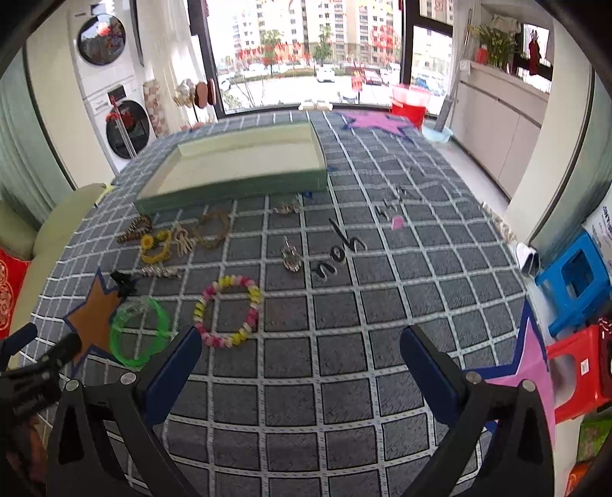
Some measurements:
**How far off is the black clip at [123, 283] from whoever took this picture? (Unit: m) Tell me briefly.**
The z-distance from the camera to the black clip at [123, 283] is 0.214 m.

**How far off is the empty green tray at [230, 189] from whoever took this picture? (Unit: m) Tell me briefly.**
The z-distance from the camera to the empty green tray at [230, 189] is 0.287 m.

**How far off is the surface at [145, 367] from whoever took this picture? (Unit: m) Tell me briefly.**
The z-distance from the camera to the surface at [145, 367] is 0.065 m.

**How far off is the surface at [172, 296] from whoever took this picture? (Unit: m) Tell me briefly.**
The z-distance from the camera to the surface at [172, 296] is 0.215 m.

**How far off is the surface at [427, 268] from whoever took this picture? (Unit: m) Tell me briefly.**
The z-distance from the camera to the surface at [427, 268] is 0.215 m.

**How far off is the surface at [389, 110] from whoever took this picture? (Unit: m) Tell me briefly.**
The z-distance from the camera to the surface at [389, 110] is 1.723 m.

